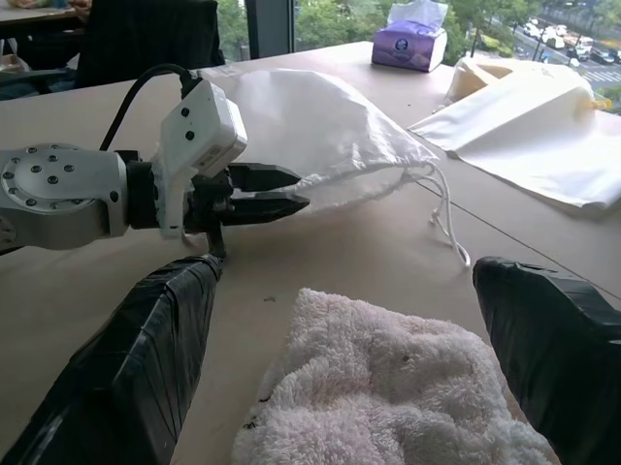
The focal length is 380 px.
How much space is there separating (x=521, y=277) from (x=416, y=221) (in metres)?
0.26

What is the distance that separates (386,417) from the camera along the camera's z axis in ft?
0.52

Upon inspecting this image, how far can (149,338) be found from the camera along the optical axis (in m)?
0.06

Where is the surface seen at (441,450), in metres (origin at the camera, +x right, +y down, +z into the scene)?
(0.053, 0.086, 0.149)

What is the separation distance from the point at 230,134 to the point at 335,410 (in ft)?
0.51

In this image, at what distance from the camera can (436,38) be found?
2.282 feet

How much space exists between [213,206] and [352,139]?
0.14m

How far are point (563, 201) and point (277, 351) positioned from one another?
32.1 cm

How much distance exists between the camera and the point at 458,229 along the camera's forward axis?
0.33 m

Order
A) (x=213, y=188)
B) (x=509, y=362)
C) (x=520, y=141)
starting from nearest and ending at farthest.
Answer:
(x=509, y=362) < (x=213, y=188) < (x=520, y=141)

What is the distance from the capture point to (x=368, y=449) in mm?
147

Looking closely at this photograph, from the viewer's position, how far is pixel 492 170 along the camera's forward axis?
0.42m

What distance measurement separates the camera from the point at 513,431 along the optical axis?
0.481 feet

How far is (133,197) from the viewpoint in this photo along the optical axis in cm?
24.8

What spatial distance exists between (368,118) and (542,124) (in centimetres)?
26.7

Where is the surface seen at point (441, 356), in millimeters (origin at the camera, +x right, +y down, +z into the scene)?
(63, 58, 178)

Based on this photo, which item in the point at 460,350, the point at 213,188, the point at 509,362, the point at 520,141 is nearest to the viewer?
the point at 509,362

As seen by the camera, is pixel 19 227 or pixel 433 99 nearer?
pixel 19 227

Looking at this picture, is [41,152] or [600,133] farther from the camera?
[600,133]

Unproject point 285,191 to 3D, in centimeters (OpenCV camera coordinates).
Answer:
(-1.6, -3.3, 30.3)

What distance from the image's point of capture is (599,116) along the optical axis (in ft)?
1.74

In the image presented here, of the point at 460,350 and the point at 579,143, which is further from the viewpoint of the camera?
the point at 579,143

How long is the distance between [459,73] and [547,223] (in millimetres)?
343
